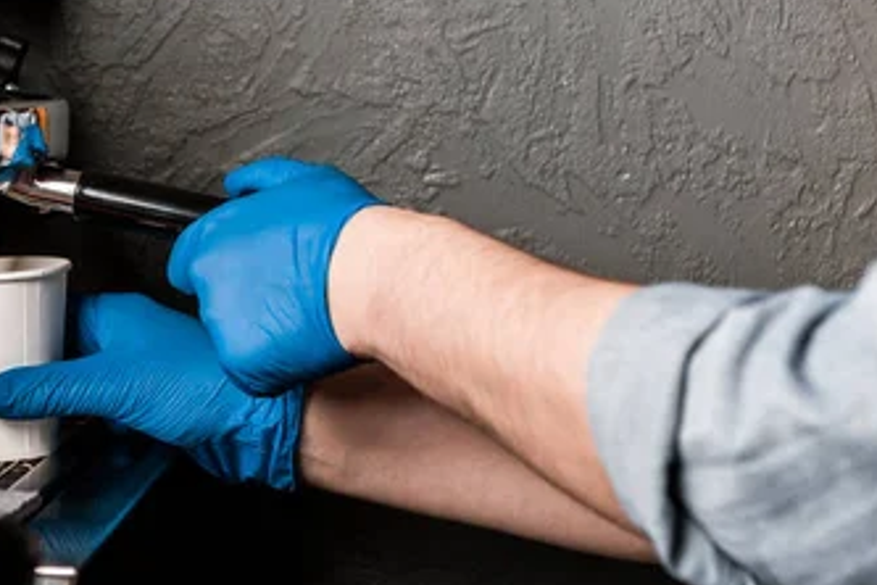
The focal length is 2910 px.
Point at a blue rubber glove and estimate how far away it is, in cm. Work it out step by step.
Location: (159, 391)
Edges: (3, 372), (296, 438)
Apparent span = √((296 − 3)² + (438 − 372)²) = 300 px
Actual span ≈ 15.0 cm
Depth = focal length × actual span ÷ apparent span = 2910 × 15.0 ÷ 300 = 145.5 cm
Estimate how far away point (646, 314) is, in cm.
112.6
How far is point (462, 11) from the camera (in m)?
1.599
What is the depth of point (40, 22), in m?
1.623
